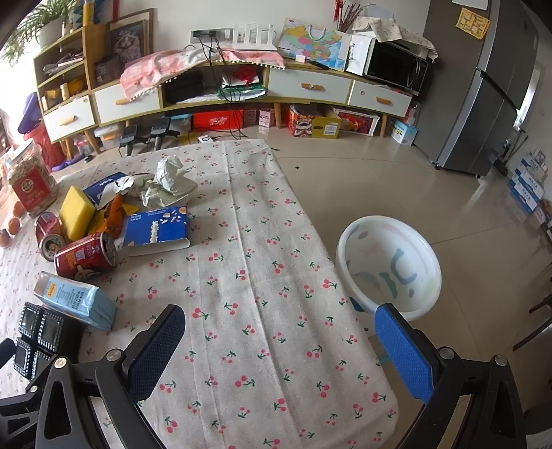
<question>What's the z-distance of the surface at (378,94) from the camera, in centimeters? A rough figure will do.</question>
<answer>111</answer>
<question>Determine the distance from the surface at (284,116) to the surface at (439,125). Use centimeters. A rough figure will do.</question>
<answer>103</answer>
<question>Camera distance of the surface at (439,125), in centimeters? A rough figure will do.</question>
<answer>112</answer>
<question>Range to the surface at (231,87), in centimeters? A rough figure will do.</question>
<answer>98</answer>
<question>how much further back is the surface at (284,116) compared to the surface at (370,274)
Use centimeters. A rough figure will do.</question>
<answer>74</answer>
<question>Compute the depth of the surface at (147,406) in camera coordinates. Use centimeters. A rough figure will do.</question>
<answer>14</answer>
